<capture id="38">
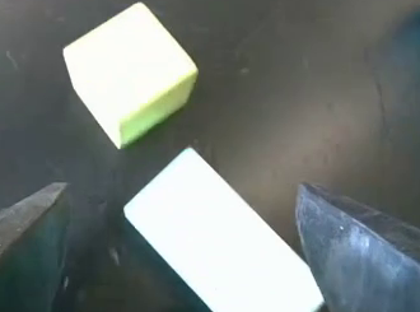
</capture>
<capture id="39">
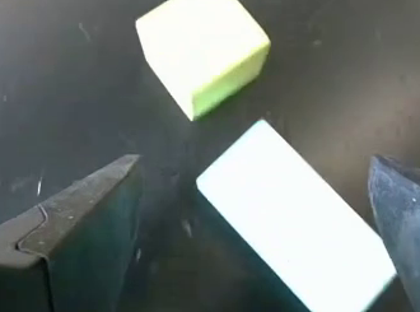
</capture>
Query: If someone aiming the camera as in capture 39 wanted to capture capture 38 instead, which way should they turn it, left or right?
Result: right
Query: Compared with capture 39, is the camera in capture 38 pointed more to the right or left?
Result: right
